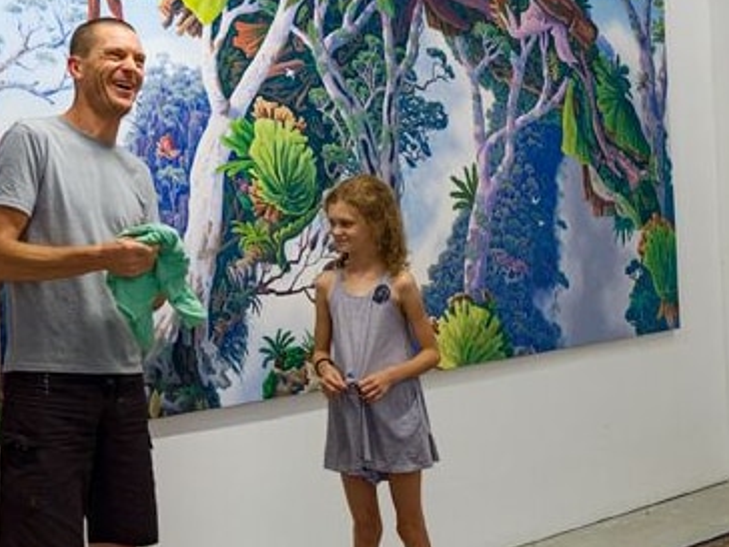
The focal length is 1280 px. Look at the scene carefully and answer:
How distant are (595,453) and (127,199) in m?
2.70

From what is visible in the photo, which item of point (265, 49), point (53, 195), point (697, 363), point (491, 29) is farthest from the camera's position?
point (697, 363)

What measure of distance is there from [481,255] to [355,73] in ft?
2.81

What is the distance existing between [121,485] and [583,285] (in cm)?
250

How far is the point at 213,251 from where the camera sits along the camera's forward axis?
3791mm

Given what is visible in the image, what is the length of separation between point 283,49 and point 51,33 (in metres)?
0.81

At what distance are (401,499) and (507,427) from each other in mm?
1446

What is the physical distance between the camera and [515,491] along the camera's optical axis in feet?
15.8

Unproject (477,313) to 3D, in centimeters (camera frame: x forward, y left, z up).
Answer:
(462, -40, -14)

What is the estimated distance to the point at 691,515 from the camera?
17.0 ft

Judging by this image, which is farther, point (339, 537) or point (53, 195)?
point (339, 537)

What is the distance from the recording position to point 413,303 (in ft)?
11.2

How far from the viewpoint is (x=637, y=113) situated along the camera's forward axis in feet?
17.6

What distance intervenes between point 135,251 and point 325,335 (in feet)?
2.53

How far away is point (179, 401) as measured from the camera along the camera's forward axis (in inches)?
145

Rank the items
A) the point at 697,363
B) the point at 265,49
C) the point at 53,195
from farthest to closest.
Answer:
the point at 697,363, the point at 265,49, the point at 53,195

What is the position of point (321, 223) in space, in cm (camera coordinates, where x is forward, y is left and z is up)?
(411, 14, 16)

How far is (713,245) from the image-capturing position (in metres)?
5.80

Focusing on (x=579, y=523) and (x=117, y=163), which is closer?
(x=117, y=163)

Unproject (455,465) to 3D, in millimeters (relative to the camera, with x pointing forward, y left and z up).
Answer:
(4603, -327, -692)

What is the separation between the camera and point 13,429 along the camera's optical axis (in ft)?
9.59

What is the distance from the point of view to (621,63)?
5.28 metres

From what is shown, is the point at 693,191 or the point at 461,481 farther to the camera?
the point at 693,191
